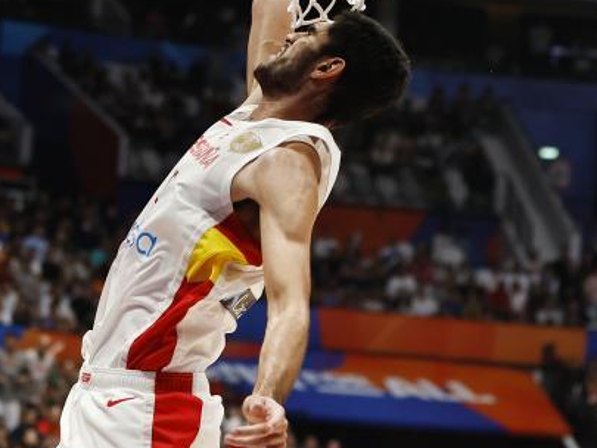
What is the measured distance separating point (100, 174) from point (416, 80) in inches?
250

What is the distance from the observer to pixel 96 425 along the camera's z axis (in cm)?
445

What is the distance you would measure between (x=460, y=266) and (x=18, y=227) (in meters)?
7.20

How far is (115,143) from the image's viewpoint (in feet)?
94.1

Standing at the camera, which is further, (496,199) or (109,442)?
(496,199)

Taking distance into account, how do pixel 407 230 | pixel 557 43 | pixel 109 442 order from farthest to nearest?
pixel 557 43, pixel 407 230, pixel 109 442

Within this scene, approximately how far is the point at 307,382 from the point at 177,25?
1012 cm

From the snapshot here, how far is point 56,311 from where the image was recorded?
23.3 m

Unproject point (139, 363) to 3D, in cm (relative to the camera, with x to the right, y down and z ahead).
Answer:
(-39, 34, 451)

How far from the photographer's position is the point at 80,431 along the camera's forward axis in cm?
448

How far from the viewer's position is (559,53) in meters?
33.5

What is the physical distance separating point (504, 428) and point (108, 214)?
700cm

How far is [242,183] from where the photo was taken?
447 centimetres

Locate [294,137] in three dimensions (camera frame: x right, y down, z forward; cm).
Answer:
(-1, -22, 451)

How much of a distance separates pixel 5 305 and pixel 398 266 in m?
7.50

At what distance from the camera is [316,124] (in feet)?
15.4

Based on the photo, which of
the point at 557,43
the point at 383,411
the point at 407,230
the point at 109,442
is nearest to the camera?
the point at 109,442

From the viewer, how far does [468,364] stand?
26528 mm

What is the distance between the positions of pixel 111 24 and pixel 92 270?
7130mm

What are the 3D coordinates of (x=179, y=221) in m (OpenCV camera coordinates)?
(-0.30, -0.01, 4.53)

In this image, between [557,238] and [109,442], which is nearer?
[109,442]

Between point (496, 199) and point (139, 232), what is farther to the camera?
point (496, 199)

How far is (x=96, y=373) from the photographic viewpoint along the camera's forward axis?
14.9 ft
